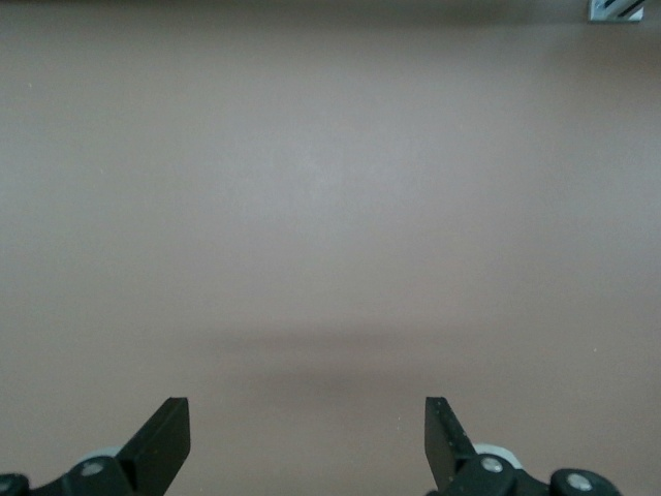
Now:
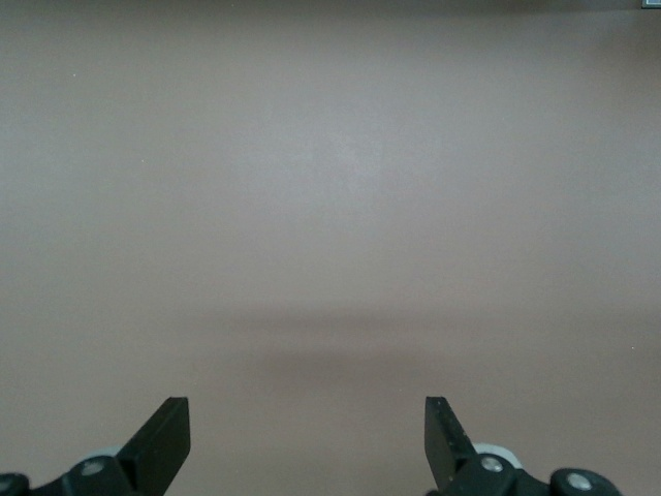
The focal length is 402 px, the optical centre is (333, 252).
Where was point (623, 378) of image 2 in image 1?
[587, 381]
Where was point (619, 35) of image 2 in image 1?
[568, 47]
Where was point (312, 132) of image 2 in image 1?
[274, 141]
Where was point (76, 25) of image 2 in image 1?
[34, 35]
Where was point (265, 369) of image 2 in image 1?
[230, 381]
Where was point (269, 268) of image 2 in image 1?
[232, 277]
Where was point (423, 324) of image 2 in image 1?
[389, 332]
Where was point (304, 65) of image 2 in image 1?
[265, 75]
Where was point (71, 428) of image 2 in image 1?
[26, 449]
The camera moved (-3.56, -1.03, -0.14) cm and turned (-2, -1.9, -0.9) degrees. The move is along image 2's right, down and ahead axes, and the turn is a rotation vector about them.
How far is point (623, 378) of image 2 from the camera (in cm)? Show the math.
Same point in image 1: (587, 381)
Lens distortion: small
With the camera's turn undone = (587, 381) rotated by (2, 1.9, 0.9) degrees = (601, 372)
Shift in x = 601 - 623 = -22 px
Pixels from centre = 601 - 333 = 268 px
Depth = (focal length * move right - pixels from centre * move ahead) / shift = (402 * (-3.56) - 268 * (-0.14)) / (-22) = (-1431.12 - (-37.52)) / (-22) = -1393.6 / (-22) = 63.3 cm
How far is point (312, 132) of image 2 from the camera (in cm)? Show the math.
Same point in image 1: (274, 141)
Lens distortion: small
With the camera's turn undone = (274, 141) rotated by (2, 1.9, 0.9) degrees = (289, 125)
Shift in x = 289 - 312 = -23 px
Pixels from centre = 289 - 333 = -44 px
Depth = (focal length * move right - pixels from centre * move ahead) / shift = (402 * (-3.56) - (-44) * (-0.14)) / (-23) = (-1431.12 - 6.16) / (-23) = -1437.28 / (-23) = 62.5 cm
